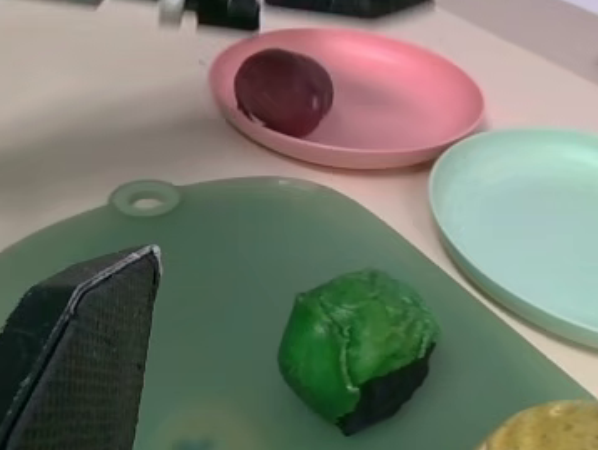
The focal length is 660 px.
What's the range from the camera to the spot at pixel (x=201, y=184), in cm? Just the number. 37.9
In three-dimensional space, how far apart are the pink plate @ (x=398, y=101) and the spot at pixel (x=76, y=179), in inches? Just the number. 9.5
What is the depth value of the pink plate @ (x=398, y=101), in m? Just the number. 0.493
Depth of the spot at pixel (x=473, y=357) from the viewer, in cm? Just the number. 28.9
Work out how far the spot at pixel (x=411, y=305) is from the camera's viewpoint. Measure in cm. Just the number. 24.5
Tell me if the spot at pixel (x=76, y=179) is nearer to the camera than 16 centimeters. No.
